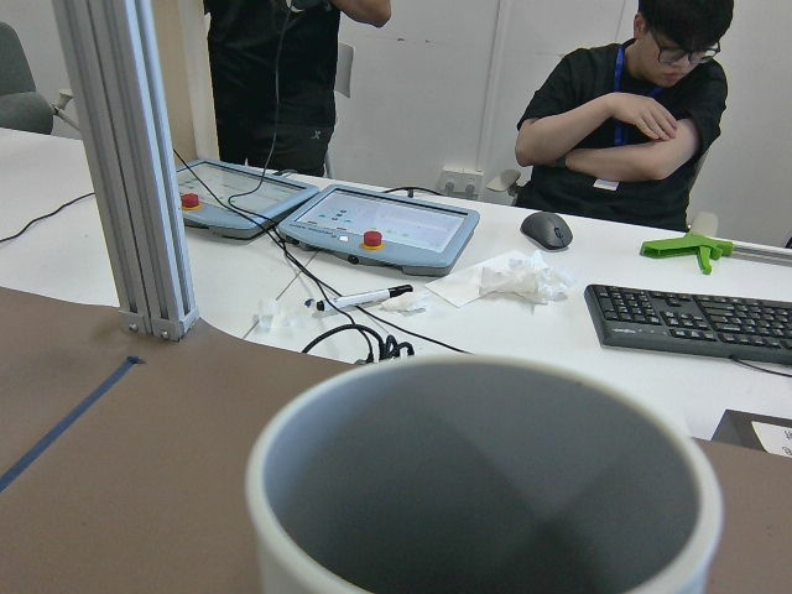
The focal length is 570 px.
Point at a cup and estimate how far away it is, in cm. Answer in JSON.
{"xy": [449, 475], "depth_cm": 14.8}
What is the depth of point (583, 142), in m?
1.418
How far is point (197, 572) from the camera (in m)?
0.351
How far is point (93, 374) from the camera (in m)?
0.495
